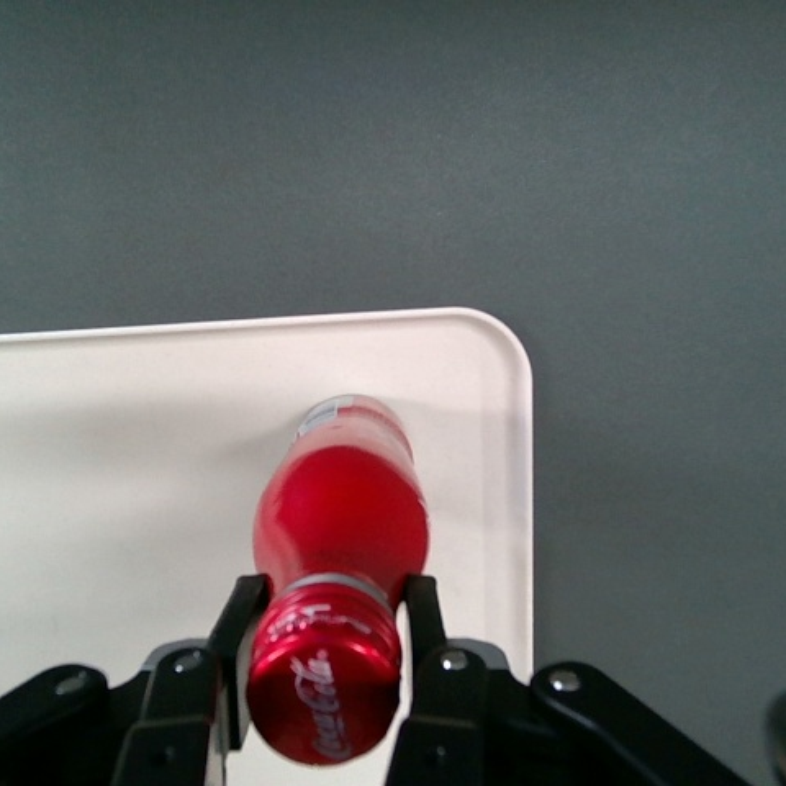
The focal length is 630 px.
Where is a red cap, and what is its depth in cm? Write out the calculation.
Location: (325, 659)
Endpoints: (251, 673), (398, 673)
Size in the image = 398 − 251 = 147 px
Actual size ≈ 2.6 cm
Depth = focal length × actual size / size in the image = 630 × 2.6 / 147 = 11.1 cm
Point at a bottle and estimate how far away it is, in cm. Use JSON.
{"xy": [339, 516], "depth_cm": 15.1}
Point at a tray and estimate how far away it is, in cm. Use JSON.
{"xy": [49, 490], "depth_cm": 28.9}
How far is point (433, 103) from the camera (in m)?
0.266
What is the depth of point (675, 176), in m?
0.276
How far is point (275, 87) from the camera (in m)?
0.262
